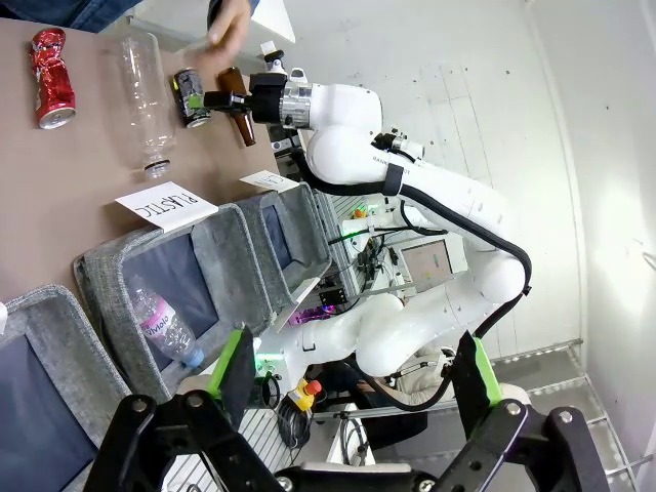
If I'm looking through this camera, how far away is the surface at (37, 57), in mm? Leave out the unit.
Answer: 315
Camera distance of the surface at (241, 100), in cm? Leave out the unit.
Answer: 61.2
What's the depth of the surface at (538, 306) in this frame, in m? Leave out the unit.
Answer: 3.457
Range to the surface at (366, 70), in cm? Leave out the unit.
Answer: 311.9
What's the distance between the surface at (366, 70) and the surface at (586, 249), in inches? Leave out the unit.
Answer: 106.9
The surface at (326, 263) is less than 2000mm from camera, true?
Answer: Yes.
